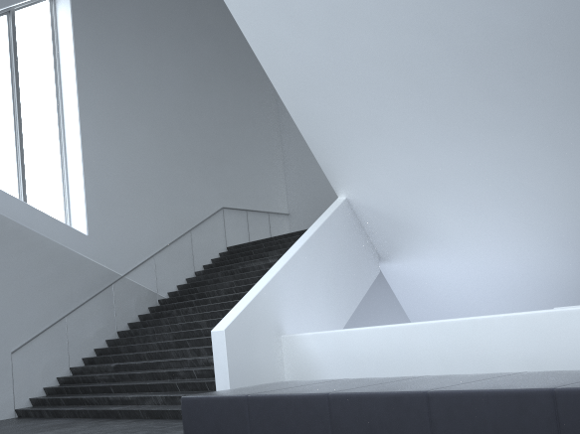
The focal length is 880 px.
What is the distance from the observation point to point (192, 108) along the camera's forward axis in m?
23.8

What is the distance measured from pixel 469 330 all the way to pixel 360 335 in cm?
195

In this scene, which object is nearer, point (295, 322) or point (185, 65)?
point (295, 322)

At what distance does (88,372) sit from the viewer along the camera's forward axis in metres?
18.2

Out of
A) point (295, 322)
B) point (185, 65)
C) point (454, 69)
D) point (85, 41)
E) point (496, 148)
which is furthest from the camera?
point (185, 65)

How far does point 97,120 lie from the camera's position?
20.6 metres

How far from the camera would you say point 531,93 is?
12216 millimetres

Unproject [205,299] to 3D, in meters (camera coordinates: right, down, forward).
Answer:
(-1.85, 1.81, 19.34)

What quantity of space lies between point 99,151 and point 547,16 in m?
12.3

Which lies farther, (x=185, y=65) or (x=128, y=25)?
(x=185, y=65)

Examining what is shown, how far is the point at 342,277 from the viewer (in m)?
17.1

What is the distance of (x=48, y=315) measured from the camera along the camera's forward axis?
60.5ft

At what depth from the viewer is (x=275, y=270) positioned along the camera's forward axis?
1446cm

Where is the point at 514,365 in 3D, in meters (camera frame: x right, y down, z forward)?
(2.77, 1.84, 10.86)

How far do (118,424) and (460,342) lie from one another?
5.42 m

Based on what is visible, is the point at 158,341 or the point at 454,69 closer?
the point at 454,69

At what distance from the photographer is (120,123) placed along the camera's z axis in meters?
21.2

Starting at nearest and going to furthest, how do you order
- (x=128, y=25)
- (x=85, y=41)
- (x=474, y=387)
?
1. (x=474, y=387)
2. (x=85, y=41)
3. (x=128, y=25)

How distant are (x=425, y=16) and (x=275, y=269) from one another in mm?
4834

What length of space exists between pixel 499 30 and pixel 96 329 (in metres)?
11.7

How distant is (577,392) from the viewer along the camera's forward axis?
6.08 metres

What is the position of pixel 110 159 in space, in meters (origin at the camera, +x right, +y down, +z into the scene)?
(-4.22, -1.36, 20.77)

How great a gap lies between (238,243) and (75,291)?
20.9ft
